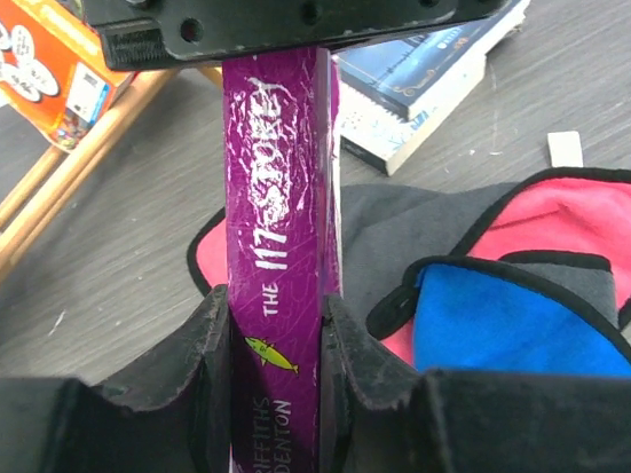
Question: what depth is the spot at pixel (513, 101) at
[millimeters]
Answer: About 423 mm

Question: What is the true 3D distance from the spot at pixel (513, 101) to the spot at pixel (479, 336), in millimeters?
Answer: About 222 mm

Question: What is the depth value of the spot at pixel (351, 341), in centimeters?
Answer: About 10.3 cm

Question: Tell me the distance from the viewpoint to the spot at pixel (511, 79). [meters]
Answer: About 0.434 m

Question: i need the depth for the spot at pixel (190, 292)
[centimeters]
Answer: About 40.0 cm

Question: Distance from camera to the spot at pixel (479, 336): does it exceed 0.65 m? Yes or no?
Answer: No

